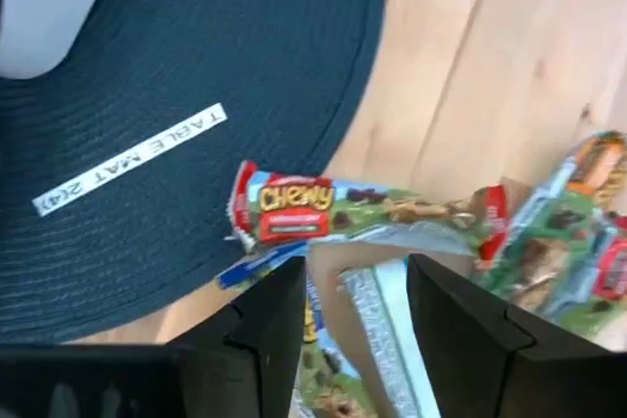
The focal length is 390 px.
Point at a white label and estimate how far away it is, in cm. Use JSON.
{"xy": [130, 159], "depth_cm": 18.4}
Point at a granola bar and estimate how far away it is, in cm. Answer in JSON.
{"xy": [356, 213], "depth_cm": 16.5}
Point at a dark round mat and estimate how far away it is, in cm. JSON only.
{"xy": [118, 227], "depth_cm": 18.1}
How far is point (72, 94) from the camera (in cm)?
18.4
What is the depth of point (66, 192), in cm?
18.0
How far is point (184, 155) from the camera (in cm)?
18.6
